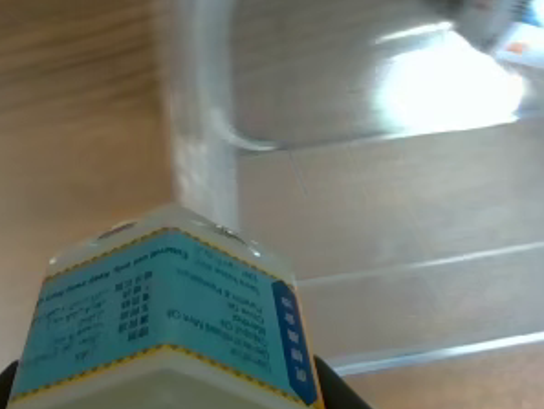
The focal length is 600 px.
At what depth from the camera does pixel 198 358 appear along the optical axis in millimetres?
67

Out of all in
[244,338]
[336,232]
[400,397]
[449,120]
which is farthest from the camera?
[400,397]

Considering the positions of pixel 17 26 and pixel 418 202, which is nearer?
pixel 17 26

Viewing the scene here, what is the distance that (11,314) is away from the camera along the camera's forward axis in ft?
0.884

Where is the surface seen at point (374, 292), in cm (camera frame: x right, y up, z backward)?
(4.9, -4.4, -31.3)

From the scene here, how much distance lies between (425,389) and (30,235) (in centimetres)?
25.0

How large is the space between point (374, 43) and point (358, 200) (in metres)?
0.075

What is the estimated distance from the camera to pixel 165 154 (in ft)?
0.776

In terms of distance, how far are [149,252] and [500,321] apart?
1.001 ft

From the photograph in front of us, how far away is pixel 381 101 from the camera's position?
0.802ft

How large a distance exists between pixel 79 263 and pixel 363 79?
17.3 centimetres

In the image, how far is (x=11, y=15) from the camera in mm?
189

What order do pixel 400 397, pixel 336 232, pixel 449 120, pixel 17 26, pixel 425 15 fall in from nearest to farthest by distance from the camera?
1. pixel 17 26
2. pixel 425 15
3. pixel 449 120
4. pixel 336 232
5. pixel 400 397

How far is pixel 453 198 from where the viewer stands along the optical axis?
0.937 ft

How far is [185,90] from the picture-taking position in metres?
0.221

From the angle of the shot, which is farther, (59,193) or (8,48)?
(59,193)

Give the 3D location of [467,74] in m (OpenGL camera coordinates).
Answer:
(0.075, 0.051, -0.246)

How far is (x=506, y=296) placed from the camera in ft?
1.103

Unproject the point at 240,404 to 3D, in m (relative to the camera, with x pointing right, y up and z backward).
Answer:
(-0.004, -0.022, -0.066)

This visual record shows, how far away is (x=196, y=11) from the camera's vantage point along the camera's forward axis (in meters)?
0.204

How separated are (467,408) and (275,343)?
1.162ft

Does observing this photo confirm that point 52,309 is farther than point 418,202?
No

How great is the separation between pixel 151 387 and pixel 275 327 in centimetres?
2.3
